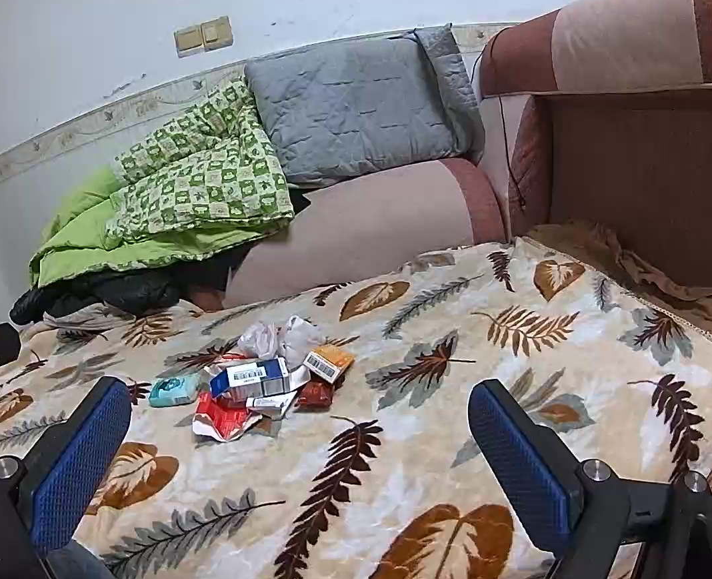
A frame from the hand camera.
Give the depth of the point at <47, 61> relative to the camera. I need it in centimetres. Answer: 87.4 centimetres or so.
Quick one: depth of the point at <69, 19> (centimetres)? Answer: The depth is 83.9 centimetres.
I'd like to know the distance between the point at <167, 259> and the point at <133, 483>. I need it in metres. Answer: The distance is about 0.578 metres.
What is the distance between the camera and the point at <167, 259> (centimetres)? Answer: Roughly 84.8 centimetres from the viewpoint.
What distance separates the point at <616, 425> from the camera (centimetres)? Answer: I'd say 35.1 centimetres.
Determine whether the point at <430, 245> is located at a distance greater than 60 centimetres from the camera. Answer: yes
